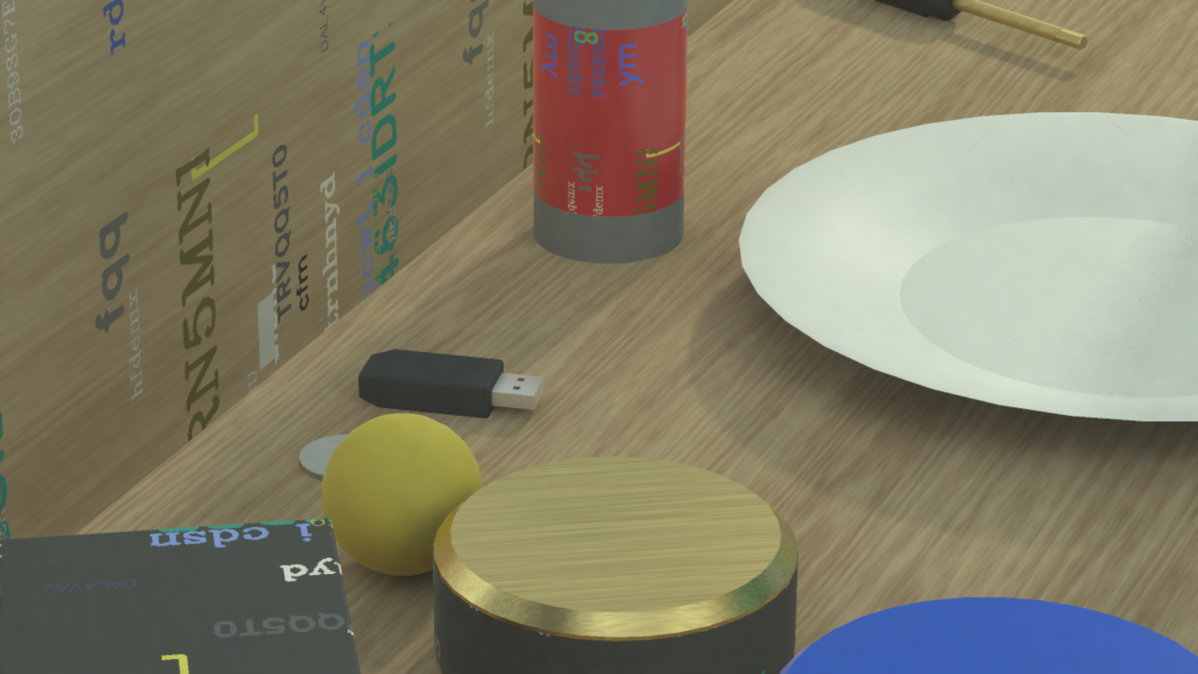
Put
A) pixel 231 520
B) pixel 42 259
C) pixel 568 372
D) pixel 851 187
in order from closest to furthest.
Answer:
pixel 231 520 < pixel 568 372 < pixel 851 187 < pixel 42 259

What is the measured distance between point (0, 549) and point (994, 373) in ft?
1.06

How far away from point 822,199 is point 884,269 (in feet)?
0.11

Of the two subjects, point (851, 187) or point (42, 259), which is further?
point (42, 259)

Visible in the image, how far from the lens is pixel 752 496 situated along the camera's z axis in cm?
87.1

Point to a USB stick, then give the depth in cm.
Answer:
(445,384), 98.4 cm

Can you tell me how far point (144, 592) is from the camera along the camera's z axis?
0.77 m

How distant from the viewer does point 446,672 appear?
851mm

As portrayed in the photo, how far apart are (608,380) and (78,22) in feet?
1.23

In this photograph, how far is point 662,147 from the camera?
1.07m

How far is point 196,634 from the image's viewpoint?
75.5 centimetres

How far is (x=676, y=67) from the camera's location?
1066 millimetres

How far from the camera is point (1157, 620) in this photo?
2.918 feet

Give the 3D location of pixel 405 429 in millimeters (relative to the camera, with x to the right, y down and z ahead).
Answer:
(-47, 22, 892)

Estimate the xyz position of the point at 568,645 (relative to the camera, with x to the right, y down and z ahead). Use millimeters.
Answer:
(-7, 69, 820)

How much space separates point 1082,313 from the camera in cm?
104.1

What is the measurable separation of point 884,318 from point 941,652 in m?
0.43
